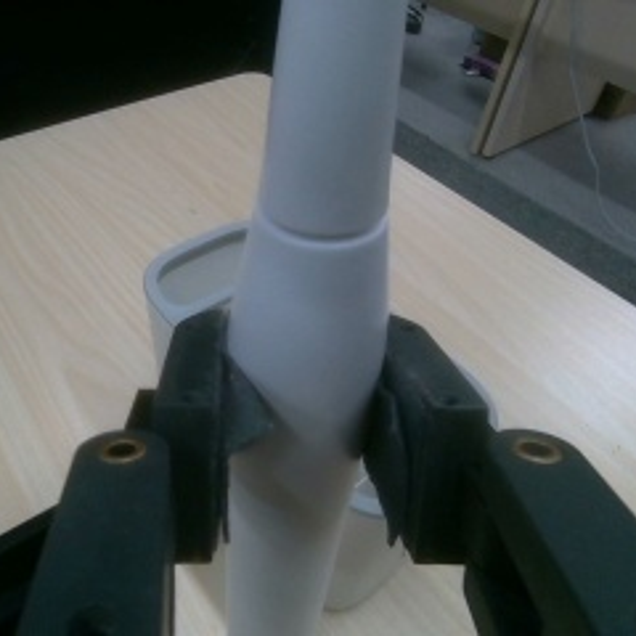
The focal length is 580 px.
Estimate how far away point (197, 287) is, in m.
0.271
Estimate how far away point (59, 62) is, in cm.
67.3
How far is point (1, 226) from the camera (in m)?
0.441
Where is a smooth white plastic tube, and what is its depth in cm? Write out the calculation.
Position in the image: (308, 314)
Edge pixels: (231, 309), (384, 324)
Size in pixels = √((384 - 231)² + (324 - 309)²) = 154 px
Physical size ≈ 2.3 cm
Depth = focal length · physical size / size in pixels = 580 · 2.3 / 154 = 8.7 cm
